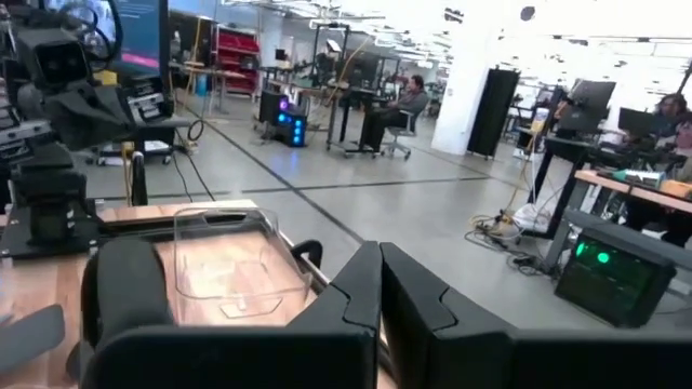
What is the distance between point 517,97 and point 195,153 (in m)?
4.515

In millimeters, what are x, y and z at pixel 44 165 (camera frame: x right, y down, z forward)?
(-465, -46, 538)

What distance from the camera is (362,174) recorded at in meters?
4.517

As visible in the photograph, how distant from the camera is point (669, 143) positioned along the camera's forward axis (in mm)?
2792

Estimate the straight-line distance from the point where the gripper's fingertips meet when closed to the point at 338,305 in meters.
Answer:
0.045

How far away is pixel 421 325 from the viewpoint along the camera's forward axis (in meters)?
0.062

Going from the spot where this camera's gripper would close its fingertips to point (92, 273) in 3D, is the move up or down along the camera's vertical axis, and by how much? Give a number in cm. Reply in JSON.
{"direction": "down", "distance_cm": 3.2}

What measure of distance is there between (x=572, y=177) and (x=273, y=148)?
11.683ft

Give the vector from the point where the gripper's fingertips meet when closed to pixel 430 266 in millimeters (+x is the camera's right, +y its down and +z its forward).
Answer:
(612, 501, 2484)

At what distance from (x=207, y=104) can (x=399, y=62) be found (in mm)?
3100

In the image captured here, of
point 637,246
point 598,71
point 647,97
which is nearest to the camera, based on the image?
point 637,246

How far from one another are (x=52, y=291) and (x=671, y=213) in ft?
10.966

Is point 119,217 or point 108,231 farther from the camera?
point 119,217

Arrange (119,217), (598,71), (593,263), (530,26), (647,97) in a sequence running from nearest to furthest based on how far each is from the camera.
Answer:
(119,217) < (593,263) < (647,97) < (598,71) < (530,26)

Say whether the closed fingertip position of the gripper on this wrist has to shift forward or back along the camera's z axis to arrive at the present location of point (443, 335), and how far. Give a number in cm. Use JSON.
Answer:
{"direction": "back", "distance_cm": 5.4}

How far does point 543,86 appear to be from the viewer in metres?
4.909

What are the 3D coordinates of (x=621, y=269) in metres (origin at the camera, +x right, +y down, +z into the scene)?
(1.781, 0.477, 2.260)

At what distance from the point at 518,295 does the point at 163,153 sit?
349.1 cm

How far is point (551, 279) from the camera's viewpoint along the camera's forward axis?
2713mm

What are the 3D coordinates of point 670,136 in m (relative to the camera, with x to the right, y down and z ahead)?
(2.615, -0.478, 2.814)

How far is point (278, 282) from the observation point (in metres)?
0.626

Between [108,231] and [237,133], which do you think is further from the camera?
[237,133]

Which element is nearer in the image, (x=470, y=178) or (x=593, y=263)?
(x=593, y=263)

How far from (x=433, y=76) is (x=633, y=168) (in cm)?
361.3

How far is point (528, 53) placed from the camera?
498.1 centimetres

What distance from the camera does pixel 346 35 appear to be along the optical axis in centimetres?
530.4

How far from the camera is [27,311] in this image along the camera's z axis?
1.520 feet
